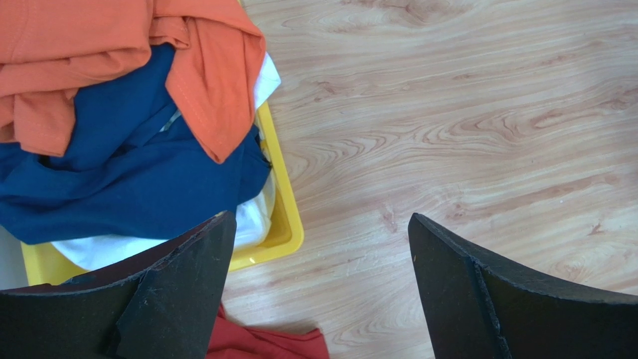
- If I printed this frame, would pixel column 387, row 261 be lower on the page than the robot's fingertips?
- yes
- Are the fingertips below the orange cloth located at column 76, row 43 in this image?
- yes
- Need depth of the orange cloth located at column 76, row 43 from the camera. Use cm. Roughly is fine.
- 24 cm
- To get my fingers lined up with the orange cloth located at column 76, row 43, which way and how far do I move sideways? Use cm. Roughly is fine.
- 18 cm left
